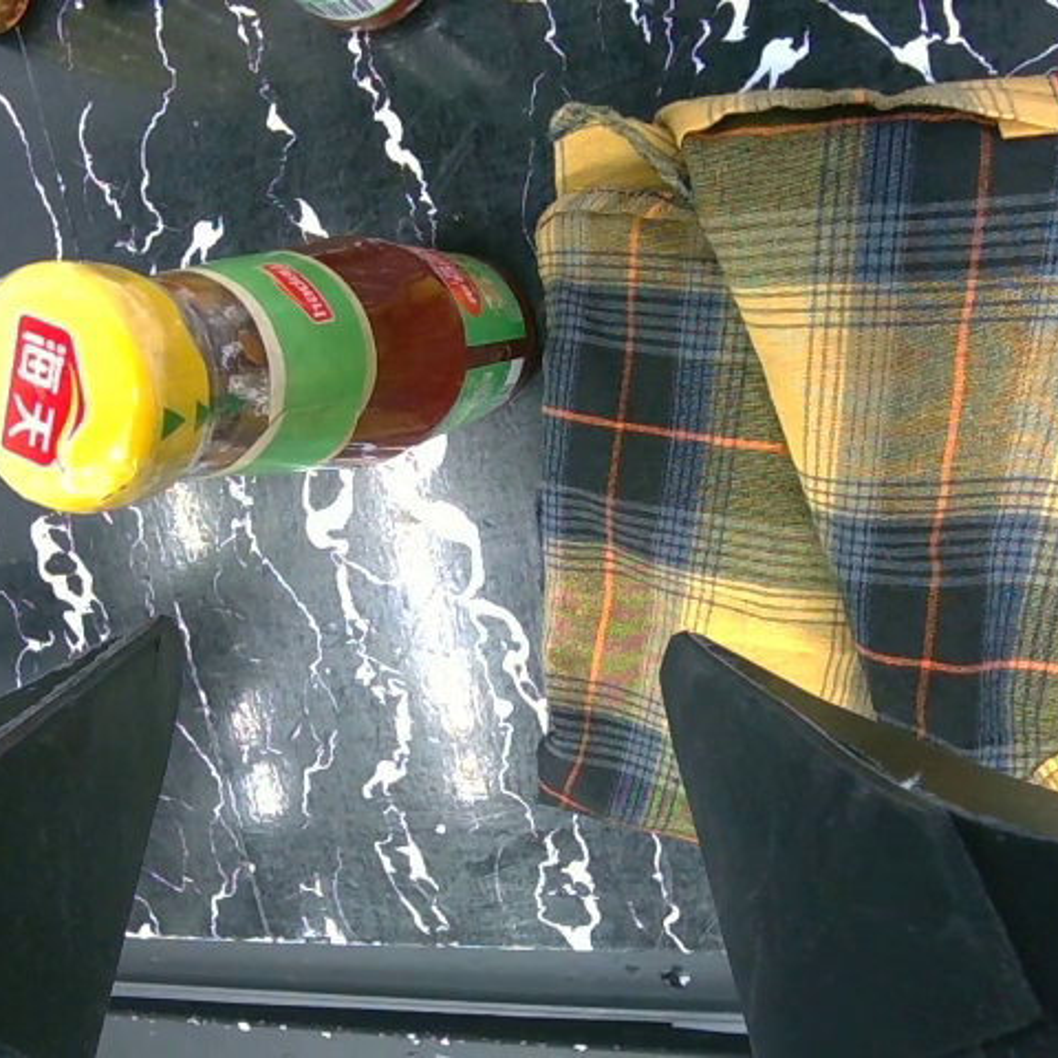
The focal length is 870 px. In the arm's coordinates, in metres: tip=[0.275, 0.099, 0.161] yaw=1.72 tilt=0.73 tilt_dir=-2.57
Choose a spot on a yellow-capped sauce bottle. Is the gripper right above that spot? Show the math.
Yellow-capped sauce bottle: at (113, 384)
Where the gripper would land: (557, 518)
Error right in the image ≈ -0.023 m
Error up in the image ≈ 0.047 m
Image right, in the arm's axes = (cos(yaw), sin(yaw)) = (cos(1.72), sin(1.72)) = (-0.149, 0.989)
Image up, in the arm's axes = (-sin(yaw), cos(yaw)) = (-0.989, -0.149)
Move = error right · image right + error up · image up = -0.023 · (-0.149, 0.989) + 0.047 · (-0.989, -0.149) = (-0.043, -0.030) m
Goal = tip + move = (0.275, 0.099) + (-0.043, -0.030) = (0.232, 0.069) m
Length of the move = √((-0.043)² + (-0.030)²) = 0.052 m
Lined up (within 0.02 m)? 0.052 ≥ 0.02, so no
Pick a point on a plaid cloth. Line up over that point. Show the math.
Plaid cloth: at (834, 307)
Where the gripper would land: (557, 518)
Error right in the image ≈ 0.070 m
Error up in the image ≈ 0.060 m
Image right, in the arm's axes = (cos(yaw), sin(yaw)) = (cos(1.72), sin(1.72)) = (-0.149, 0.989)
Image up, in the arm's axes = (-sin(yaw), cos(yaw)) = (-0.989, -0.149)
Move = error right · image right + error up · image up = 0.070 · (-0.149, 0.989) + 0.060 · (-0.989, -0.149) = (-0.070, 0.060) m
Goal = tip + move = (0.275, 0.099) + (-0.070, 0.060) = (0.205, 0.159) m
Length of the move = √((-0.070)² + 0.060²) = 0.092 m
Lined up before moving (within 0.02 m)? 0.092 ≥ 0.02, so no
